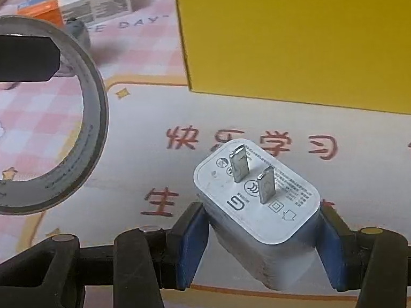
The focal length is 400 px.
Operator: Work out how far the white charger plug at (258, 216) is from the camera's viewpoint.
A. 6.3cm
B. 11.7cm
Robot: B. 11.7cm
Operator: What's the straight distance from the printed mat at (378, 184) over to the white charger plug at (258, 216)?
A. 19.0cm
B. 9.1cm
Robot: A. 19.0cm
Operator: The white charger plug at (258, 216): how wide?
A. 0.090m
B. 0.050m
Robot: B. 0.050m
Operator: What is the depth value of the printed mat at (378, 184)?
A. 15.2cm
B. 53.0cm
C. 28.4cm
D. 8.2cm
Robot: C. 28.4cm
